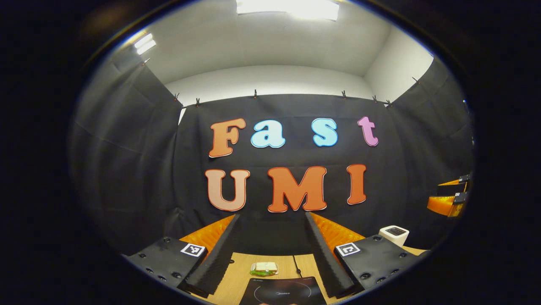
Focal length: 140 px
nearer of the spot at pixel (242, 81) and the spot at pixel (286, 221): The spot at pixel (286, 221).
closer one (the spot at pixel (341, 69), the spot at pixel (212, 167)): The spot at pixel (212, 167).
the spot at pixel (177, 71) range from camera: 1658mm.
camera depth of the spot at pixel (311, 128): 760mm.
